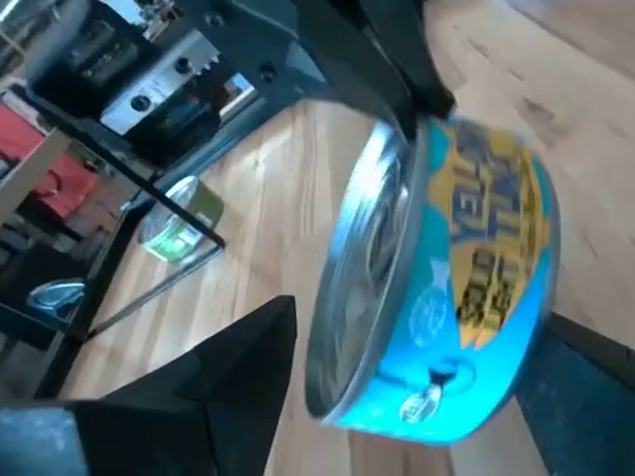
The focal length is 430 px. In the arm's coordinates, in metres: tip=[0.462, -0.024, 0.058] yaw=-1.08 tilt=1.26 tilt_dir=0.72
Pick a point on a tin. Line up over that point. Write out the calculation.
Tin: pixel (439, 278)
Going straight down, the gripper lands at: (511, 417)
Gap right in the picture ≈ 0.021 m (measured in the arm's xy plane; from this camera angle, the point appears left of the landing spot)
Gap up in the picture ≈ -0.014 m (measured in the arm's xy plane; from this camera angle, the point appears above the landing spot)
Picture right, in the arm's axes = (cos(yaw), sin(yaw)) = (cos(-1.08), sin(-1.08)) = (0.471, -0.882)
Picture up, in the arm's axes = (-sin(yaw), cos(yaw)) = (0.882, 0.471)
Move = gap right × picture right + gap up × picture up = 0.021 × (0.471, -0.882) + (-0.014) × (0.882, 0.471) = (-0.002, -0.025) m
New position = tip + move = (0.462, -0.024) + (-0.002, -0.025) = (0.460, -0.049) m
Length of the move = √((-0.002)² + (-0.025)²) = 0.025 m
Lined up to begin with (within 0.02 m)? 0.025 ≥ 0.02, so no
